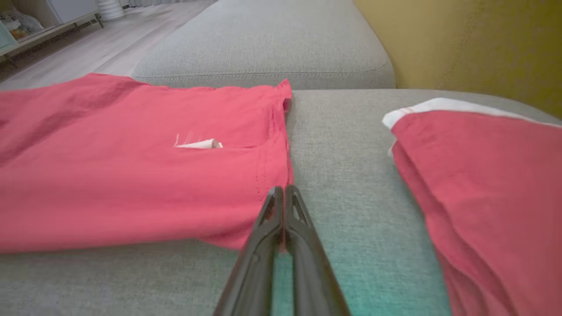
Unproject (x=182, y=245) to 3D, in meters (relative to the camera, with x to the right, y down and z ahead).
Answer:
(-0.055, 0.040, 0.121)

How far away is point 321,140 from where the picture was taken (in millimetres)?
182

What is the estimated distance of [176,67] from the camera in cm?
41.1

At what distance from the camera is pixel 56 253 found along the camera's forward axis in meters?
0.120

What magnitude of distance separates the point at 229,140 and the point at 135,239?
0.094 m

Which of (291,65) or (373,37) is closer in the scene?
(291,65)

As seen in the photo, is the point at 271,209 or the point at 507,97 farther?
the point at 507,97

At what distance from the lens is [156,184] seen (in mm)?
124

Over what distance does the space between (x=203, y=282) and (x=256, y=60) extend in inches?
15.47

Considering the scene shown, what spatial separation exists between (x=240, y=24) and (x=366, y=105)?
417 mm

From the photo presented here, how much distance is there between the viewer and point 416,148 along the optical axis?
12.5 centimetres

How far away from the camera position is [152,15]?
243.6 centimetres

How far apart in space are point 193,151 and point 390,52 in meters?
0.539

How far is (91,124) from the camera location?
0.208 m

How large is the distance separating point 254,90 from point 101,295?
0.728ft

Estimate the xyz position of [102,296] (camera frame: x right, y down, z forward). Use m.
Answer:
(-0.090, 0.061, 0.104)

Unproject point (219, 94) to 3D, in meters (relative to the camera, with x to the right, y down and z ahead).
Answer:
(-0.072, -0.094, 0.251)

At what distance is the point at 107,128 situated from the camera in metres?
0.199

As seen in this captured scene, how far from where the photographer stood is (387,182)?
0.148m

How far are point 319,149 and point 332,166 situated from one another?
20 mm

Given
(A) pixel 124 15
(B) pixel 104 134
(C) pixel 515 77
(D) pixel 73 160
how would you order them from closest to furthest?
(D) pixel 73 160 < (B) pixel 104 134 < (C) pixel 515 77 < (A) pixel 124 15

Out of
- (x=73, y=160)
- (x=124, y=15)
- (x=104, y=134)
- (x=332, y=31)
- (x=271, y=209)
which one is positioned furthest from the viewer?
(x=124, y=15)

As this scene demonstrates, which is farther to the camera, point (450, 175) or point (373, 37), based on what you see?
point (373, 37)
